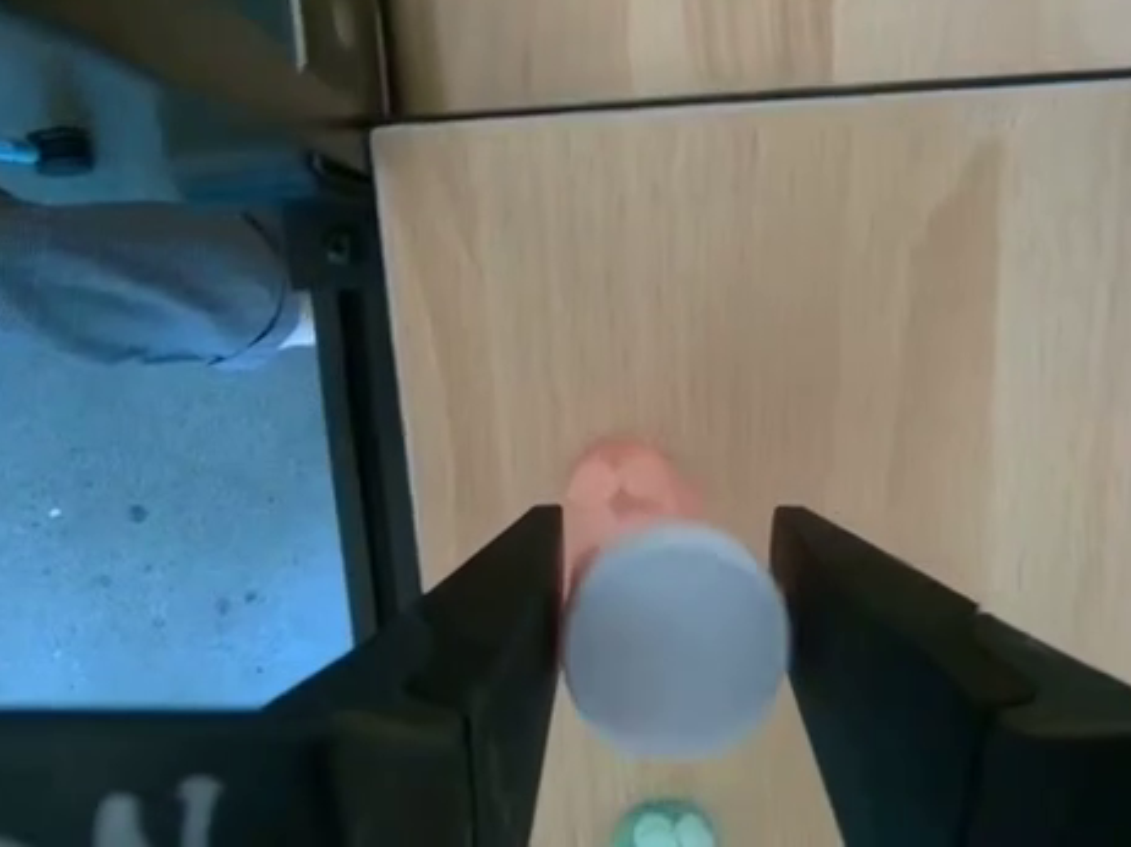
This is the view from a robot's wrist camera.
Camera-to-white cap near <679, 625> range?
Approximately 87 mm
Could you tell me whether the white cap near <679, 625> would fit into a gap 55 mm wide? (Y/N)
Y
